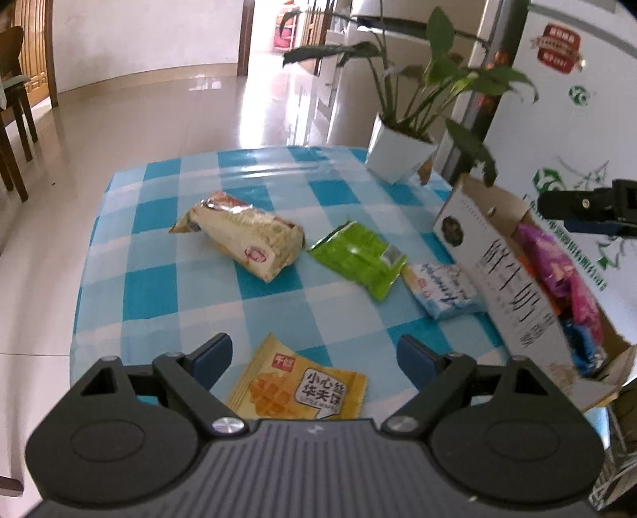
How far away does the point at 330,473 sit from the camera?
0.045 m

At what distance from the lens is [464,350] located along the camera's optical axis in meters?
0.240

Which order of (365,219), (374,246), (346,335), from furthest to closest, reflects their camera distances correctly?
(365,219) > (374,246) > (346,335)

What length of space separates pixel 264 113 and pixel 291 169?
1.272 m

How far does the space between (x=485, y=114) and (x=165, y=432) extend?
659 millimetres

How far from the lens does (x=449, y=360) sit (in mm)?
94

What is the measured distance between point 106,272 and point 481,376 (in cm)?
30.9

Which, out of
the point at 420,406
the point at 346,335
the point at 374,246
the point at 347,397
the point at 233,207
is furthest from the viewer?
the point at 374,246

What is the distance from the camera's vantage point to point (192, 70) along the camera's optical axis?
6.087 ft

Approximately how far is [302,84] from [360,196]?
2128mm

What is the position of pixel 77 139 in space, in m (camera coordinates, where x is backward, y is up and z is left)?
(-1.048, 0.662, 1.224)

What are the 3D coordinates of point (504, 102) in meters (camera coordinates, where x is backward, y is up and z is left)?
(-0.407, 0.310, -0.355)

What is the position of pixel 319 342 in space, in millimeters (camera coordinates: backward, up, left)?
(-227, -58, -4)

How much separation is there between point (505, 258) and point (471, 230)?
56 mm

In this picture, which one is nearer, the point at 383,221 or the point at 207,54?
the point at 383,221

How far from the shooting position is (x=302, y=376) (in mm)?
192

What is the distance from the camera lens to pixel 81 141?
1.031m

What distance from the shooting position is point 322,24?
78.27 inches

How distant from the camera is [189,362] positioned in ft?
0.318

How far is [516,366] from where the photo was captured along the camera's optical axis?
0.077m

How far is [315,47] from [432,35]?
0.638 ft

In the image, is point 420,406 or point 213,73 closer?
point 420,406

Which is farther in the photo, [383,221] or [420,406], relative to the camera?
[383,221]
